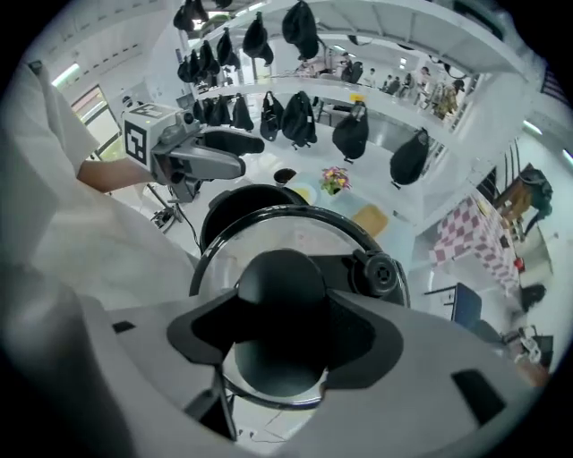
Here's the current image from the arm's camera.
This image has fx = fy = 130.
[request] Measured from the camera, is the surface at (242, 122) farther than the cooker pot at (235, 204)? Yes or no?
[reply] Yes
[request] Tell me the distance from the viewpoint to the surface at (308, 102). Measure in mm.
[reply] Estimated at 475 mm.
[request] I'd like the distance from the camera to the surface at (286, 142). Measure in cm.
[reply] 83.3 cm, roughly.
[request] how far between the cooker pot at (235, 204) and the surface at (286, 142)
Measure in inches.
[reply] approx 28.7 in
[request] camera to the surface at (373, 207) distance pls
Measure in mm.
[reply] 490 mm.
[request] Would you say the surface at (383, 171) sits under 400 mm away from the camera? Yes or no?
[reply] No
